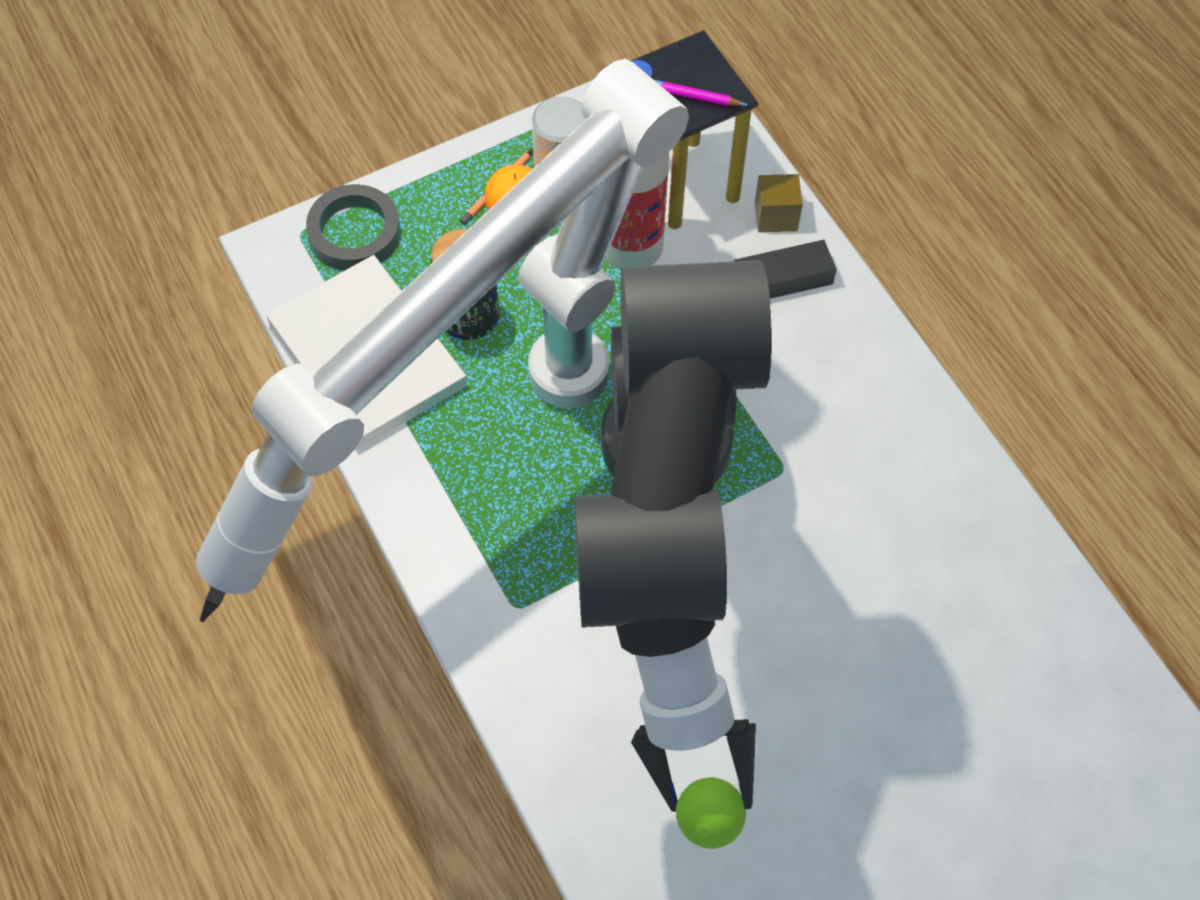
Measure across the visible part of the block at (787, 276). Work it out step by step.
Physical size ≈ 5.2 cm
Edge pixels: (782, 249), (791, 293)
Size in pixels = √((791 − 782)² + (293 − 249)²) = 45 px
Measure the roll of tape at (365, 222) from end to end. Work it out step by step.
Physical size ≈ 10.5 cm
Edge pixels: (308, 235), (397, 216)
Size in pixels = √((397 − 308)² + (235 − 216)²) = 91 px
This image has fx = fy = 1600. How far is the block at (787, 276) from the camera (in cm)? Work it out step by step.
Distance from the camera = focal length × physical size ÷ size in pixels = 1600 × 5.2 ÷ 45 = 184.9 cm
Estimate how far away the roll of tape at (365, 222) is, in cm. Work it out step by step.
Distance from the camera = focal length × physical size ÷ size in pixels = 1600 × 10.5 ÷ 91 = 184.6 cm
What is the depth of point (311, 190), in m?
2.92
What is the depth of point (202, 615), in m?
1.54
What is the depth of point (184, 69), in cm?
305.1
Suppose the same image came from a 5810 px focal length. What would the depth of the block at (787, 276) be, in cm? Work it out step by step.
Distance from the camera = focal length × physical size ÷ size in pixels = 5810 × 5.2 ÷ 45 = 671.4 cm
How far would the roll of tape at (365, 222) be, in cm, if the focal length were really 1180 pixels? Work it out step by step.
Distance from the camera = focal length × physical size ÷ size in pixels = 1180 × 10.5 ÷ 91 = 136.2 cm
